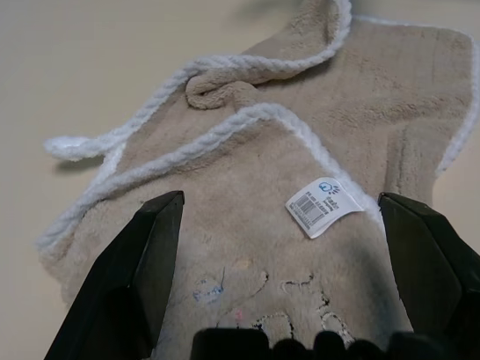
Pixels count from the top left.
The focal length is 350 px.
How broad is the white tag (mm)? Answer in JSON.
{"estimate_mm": 28}
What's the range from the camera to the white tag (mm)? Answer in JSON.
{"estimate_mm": 165}
